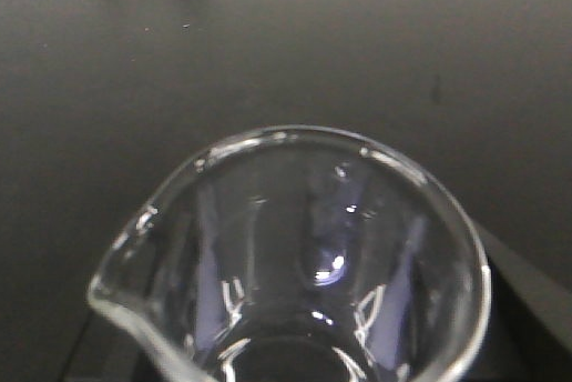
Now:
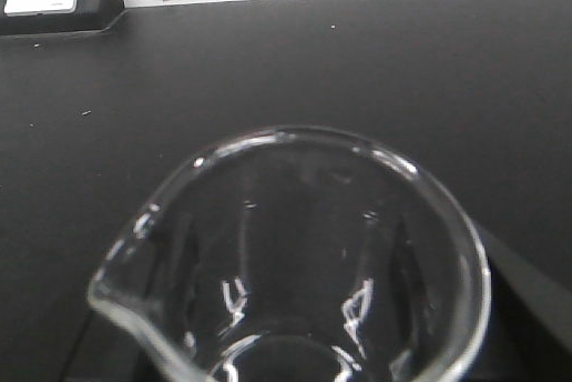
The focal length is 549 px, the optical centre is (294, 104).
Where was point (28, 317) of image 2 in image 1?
[171, 124]
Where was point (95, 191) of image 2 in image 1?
[201, 69]
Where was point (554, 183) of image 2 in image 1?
[529, 90]
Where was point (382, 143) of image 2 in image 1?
[409, 60]
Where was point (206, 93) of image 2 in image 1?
[275, 22]
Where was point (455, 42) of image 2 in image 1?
[472, 6]
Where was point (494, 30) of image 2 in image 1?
[506, 1]
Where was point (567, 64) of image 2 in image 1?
[558, 26]
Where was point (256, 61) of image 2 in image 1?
[313, 6]
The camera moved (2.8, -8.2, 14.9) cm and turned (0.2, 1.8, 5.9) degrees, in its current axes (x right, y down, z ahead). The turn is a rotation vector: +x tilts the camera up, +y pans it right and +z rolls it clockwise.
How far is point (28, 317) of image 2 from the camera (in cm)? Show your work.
Match in image 1: (171, 124)
Lens distortion: small
Without the rotation = (171, 124) rotated by (-0.2, -1.8, -5.9) degrees = (156, 140)
Shift in y = 140 - 317 = -177 px
Pixels from centre = 140 - 104 = 36 px
Depth = (focal length · move down - pixels from centre · move ahead) / shift = (549 · (-8.2) - 36 · 14.9) / (-177) = (-4501.8 - 536.4) / (-177) = -5038.2 / (-177) = 28.5 cm
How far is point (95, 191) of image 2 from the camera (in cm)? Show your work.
Match in image 1: (201, 69)
Lens distortion: small
Without the rotation = (201, 69) rotated by (-0.2, -1.8, -5.9) degrees = (180, 81)
Shift in y = 81 - 191 = -110 px
Pixels from centre = 81 - 104 = -23 px
Depth = (focal length · move down - pixels from centre · move ahead) / shift = (549 · (-8.2) - (-23) · 14.9) / (-110) = (-4501.8 - (-342.7)) / (-110) = -4159.1 / (-110) = 37.8 cm
